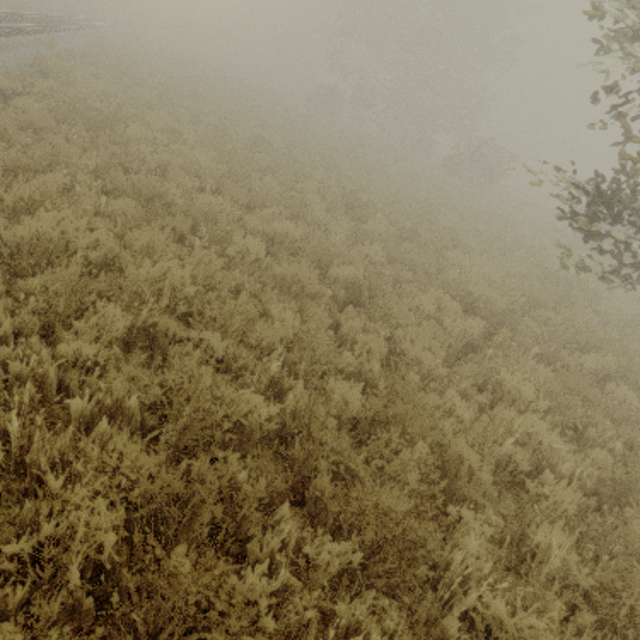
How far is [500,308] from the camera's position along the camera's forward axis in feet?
32.5

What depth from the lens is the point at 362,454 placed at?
4.62m

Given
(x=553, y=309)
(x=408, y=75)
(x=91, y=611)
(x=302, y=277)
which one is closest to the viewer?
(x=91, y=611)

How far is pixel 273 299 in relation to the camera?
6570 mm

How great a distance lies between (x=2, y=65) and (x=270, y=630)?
14.2 metres

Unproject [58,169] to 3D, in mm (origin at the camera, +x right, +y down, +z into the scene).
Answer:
(-3856, -2218, 7450)

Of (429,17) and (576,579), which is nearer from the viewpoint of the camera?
(576,579)

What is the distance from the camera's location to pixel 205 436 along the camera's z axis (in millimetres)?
4322

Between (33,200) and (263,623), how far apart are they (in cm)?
571

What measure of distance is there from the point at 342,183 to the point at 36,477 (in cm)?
1450

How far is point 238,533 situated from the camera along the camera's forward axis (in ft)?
12.6

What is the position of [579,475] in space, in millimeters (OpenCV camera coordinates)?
(2540, 1471, 6084)

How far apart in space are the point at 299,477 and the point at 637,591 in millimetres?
2406

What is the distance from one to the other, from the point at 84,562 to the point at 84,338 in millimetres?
2139

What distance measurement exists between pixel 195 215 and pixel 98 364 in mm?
3943

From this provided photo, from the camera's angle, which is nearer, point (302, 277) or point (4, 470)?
point (4, 470)

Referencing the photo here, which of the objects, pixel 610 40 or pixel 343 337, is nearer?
pixel 343 337

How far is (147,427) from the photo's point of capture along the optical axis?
4.25 meters

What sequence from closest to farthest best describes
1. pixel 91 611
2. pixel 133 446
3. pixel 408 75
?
1. pixel 91 611
2. pixel 133 446
3. pixel 408 75

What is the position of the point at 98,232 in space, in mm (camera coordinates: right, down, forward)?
(-2618, -1036, 6104)

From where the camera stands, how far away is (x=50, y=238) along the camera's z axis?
212 inches
